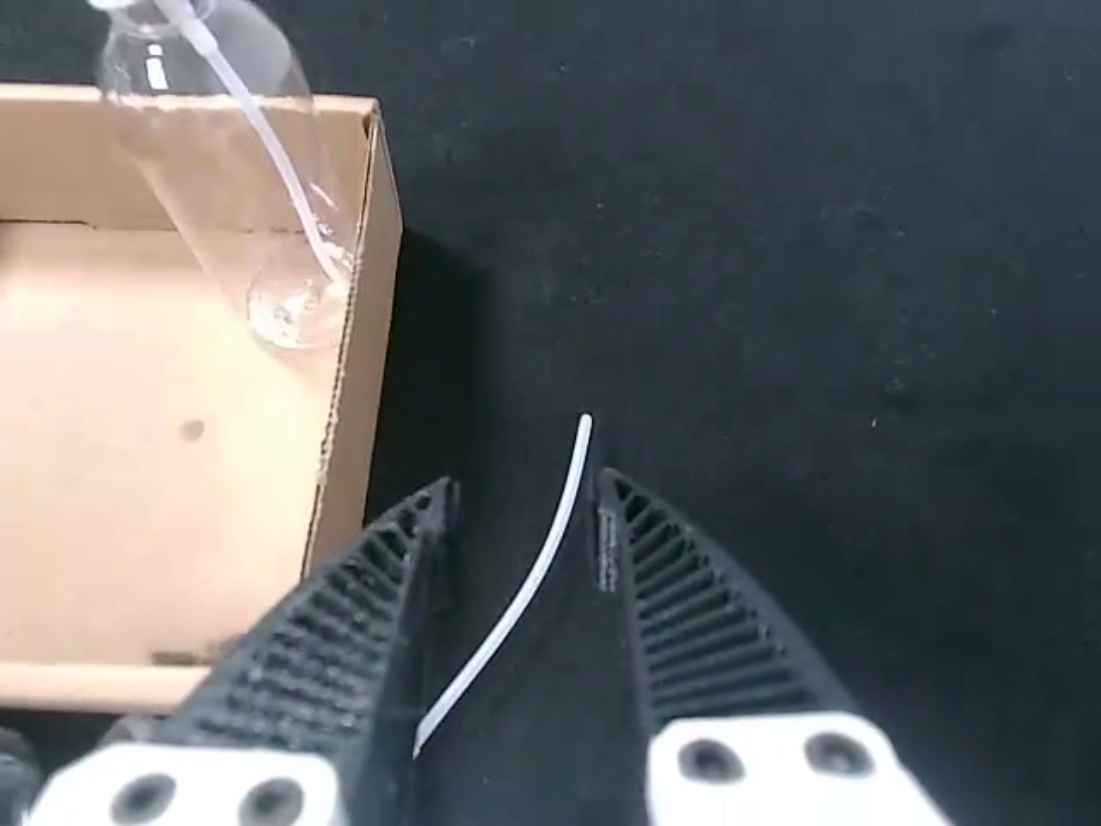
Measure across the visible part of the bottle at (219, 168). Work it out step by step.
Actual size ≈ 3.8 cm
Edge pixels: (154, 191), (320, 135)
Size in pixels = √((320 − 154)² + (191 − 135)²) = 175 px
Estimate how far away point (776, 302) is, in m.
0.233
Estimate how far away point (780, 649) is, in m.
0.093
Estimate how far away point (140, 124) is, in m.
0.154
